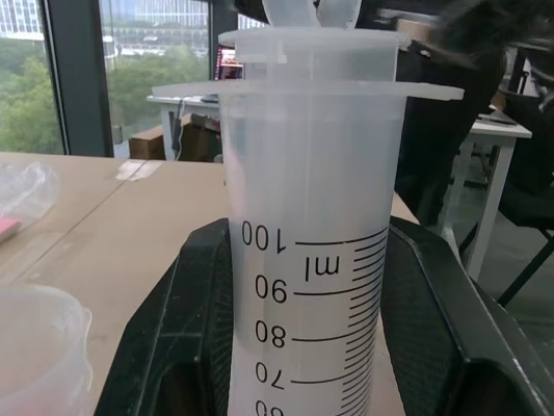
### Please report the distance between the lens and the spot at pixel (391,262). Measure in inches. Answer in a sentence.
Along the camera's viewing axis, the spot at pixel (391,262) is 3.5 in out.

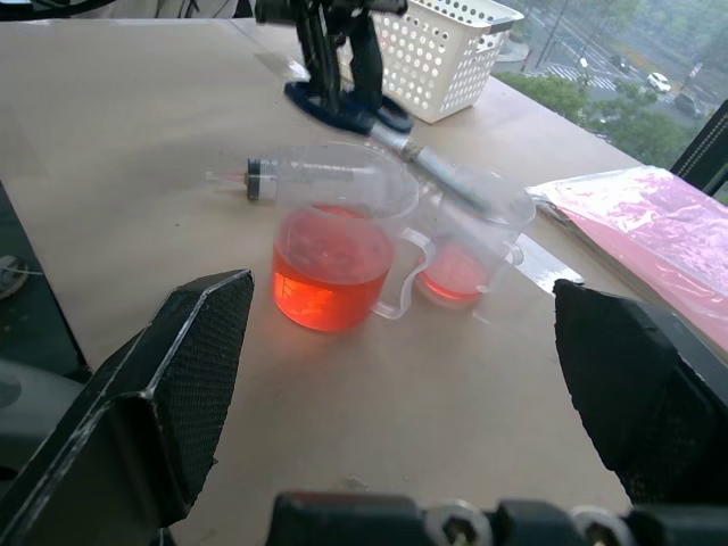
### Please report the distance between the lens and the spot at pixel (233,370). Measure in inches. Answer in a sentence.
Along the camera's viewing axis, the spot at pixel (233,370) is 3.5 in out.

